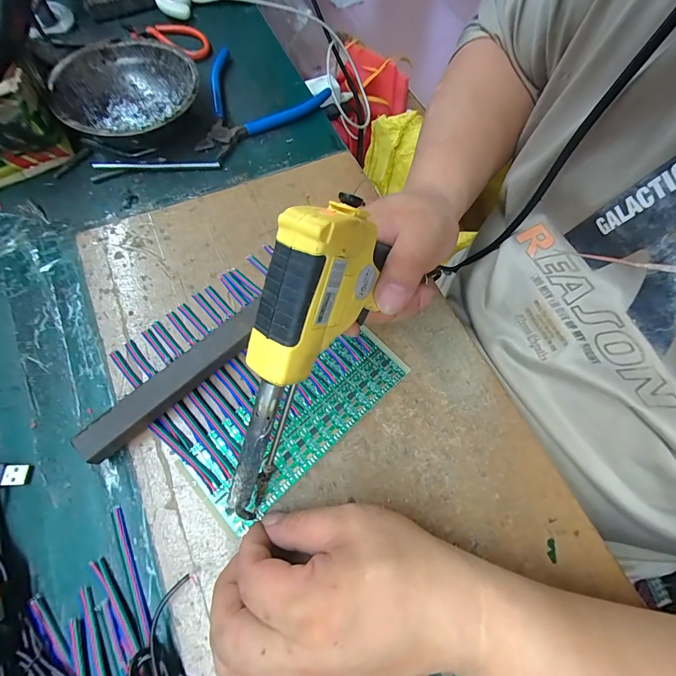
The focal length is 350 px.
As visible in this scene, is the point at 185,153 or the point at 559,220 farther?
the point at 185,153

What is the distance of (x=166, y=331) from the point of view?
0.887 ft

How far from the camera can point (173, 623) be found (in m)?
0.207

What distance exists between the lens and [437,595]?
164 millimetres

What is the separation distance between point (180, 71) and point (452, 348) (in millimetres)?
370

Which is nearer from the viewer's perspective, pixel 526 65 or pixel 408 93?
pixel 526 65

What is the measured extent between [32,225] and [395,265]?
0.319 m

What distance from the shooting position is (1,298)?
27.7cm

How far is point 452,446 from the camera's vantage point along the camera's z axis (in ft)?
0.816

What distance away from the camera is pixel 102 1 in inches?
15.56

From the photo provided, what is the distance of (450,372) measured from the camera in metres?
0.270

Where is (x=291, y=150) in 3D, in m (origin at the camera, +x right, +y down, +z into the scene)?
(-0.046, -0.187, 0.348)

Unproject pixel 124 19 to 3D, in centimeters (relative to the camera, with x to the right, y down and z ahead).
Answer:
(-24.7, -36.9, 40.5)

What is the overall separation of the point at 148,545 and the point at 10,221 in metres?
0.294

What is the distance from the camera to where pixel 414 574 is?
6.50 inches

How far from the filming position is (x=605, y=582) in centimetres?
22.2

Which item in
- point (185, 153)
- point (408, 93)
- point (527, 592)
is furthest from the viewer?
point (408, 93)

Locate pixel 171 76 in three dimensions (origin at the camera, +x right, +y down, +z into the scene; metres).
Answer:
(-0.168, -0.264, 0.353)

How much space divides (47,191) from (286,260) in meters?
0.299

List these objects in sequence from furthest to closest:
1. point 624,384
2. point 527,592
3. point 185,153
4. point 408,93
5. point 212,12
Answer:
1. point 408,93
2. point 212,12
3. point 185,153
4. point 624,384
5. point 527,592

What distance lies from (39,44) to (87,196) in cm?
20.4

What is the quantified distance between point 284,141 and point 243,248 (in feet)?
0.441
